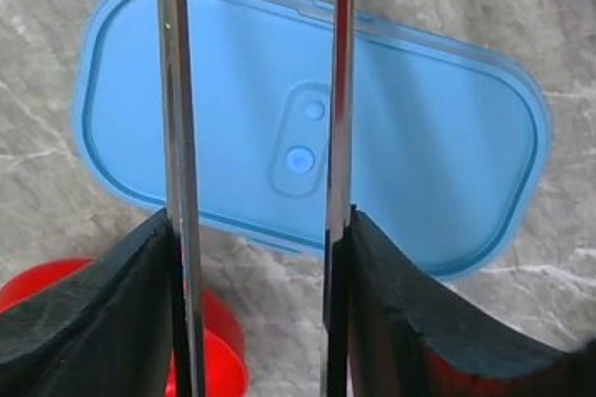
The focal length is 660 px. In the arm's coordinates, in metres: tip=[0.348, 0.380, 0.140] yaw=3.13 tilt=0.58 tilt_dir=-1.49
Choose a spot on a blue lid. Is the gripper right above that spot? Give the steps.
Blue lid: pixel (452, 128)
Spot straight below the gripper: (292, 101)
Offset right in the picture ≈ 0.062 m
Offset up in the picture ≈ -0.011 m
Picture right, in the arm's axes = (cos(yaw), sin(yaw)) = (cos(3.13), sin(3.13)) = (-1.000, 0.012)
Picture up, in the arm's axes = (-sin(yaw), cos(yaw)) = (-0.012, -1.000)
Move = offset right × picture right + offset up × picture up = 0.062 × (-1.000, 0.012) + (-0.011) × (-0.012, -1.000) = (-0.062, 0.012) m
Goal = tip + move = (0.348, 0.380) + (-0.062, 0.012) = (0.286, 0.392) m
Length of the move = √((-0.062)² + 0.012²) = 0.063 m
Lined up (within 0.02 m)? 0.063 ≥ 0.02, so no
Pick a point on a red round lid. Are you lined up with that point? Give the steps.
Red round lid: pixel (224, 338)
Spot straight below the gripper: (292, 101)
Offset right in the picture ≈ -0.024 m
Offset up in the picture ≈ -0.084 m
Picture right, in the arm's axes = (cos(yaw), sin(yaw)) = (cos(3.13), sin(3.13)) = (-1.000, 0.012)
Picture up, in the arm's axes = (-sin(yaw), cos(yaw)) = (-0.012, -1.000)
Move = offset right × picture right + offset up × picture up = -0.024 × (-1.000, 0.012) + (-0.084) × (-0.012, -1.000) = (0.025, 0.084) m
Goal = tip + move = (0.348, 0.380) + (0.025, 0.084) = (0.373, 0.464) m
Length of the move = √(0.025² + 0.084²) = 0.088 m
Lined up (within 0.02 m)? 0.088 ≥ 0.02, so no
